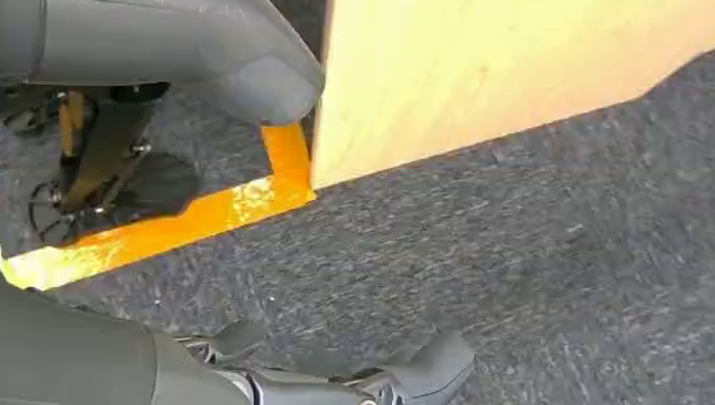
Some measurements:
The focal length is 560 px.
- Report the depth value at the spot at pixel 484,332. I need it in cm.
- That's 78.6 cm.
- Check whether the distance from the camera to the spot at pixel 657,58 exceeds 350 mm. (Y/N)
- Y
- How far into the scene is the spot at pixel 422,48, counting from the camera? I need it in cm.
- About 49.6 cm.
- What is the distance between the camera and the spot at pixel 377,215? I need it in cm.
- It's about 80.9 cm away.
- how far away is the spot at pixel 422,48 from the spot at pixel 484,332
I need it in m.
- Estimated: 0.448 m.
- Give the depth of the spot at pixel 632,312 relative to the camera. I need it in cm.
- About 82.6 cm.
